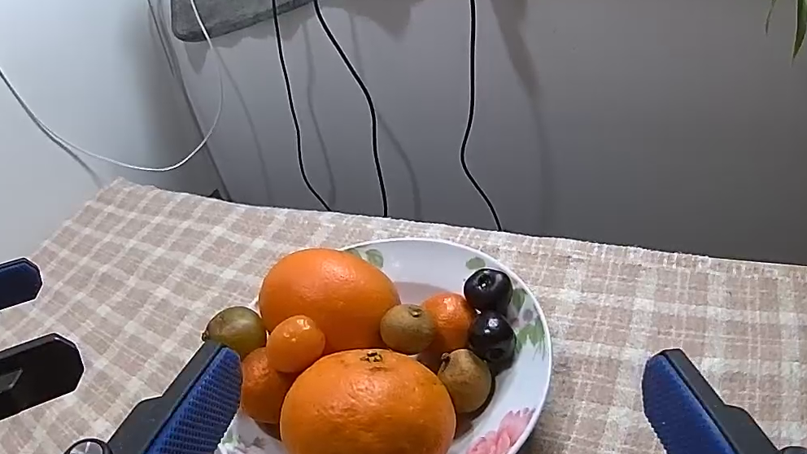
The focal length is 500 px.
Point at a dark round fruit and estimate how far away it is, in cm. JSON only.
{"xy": [491, 340], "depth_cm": 23.1}
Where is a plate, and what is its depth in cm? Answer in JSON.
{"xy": [424, 266], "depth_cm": 30.1}
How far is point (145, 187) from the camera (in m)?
0.504
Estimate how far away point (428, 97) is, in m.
0.518
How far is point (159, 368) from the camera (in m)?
0.292
